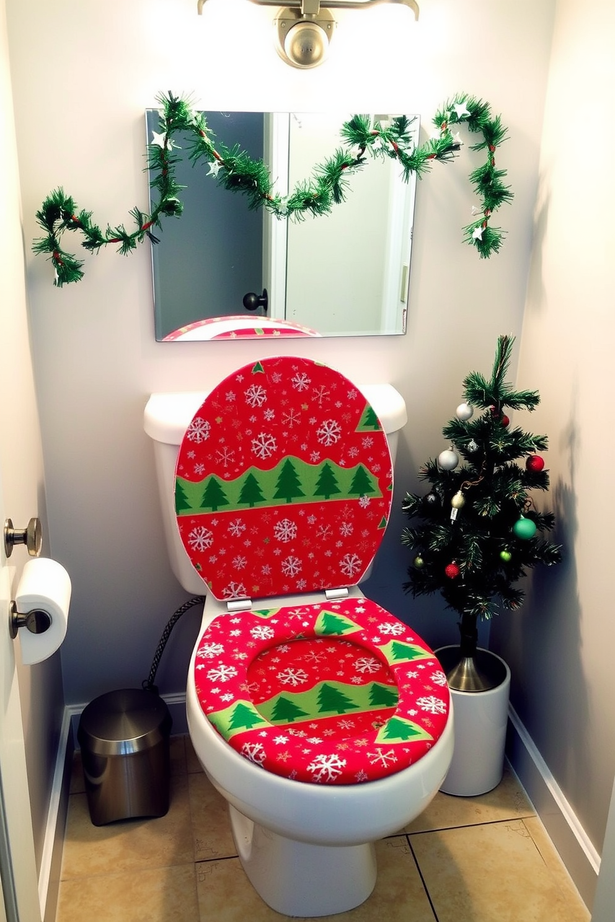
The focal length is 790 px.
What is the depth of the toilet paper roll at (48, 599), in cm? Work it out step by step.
Endpoints: (47, 558), (34, 664)
Actual span ≈ 12.7 cm
Span in pixels = √((47 − 34)² + (664 − 558)²) = 107 px
Depth = focal length × actual span / span in pixels = 790 × 12.7 / 107 = 93.8 cm
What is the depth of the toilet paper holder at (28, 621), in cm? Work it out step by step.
Endpoints: (9, 620), (51, 621)
Actual span ≈ 5.0 cm
Span in pixels = √((51 − 9)² + (621 − 620)²) = 42 px
Depth = focal length × actual span / span in pixels = 790 × 5.0 / 42 = 94.0 cm
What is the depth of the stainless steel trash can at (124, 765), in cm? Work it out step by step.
Endpoints: (124, 688), (124, 821)
Actual span ≈ 26.9 cm
Span in pixels = 821 − 688 = 133 px
Depth = focal length × actual span / span in pixels = 790 × 26.9 / 133 = 159.8 cm
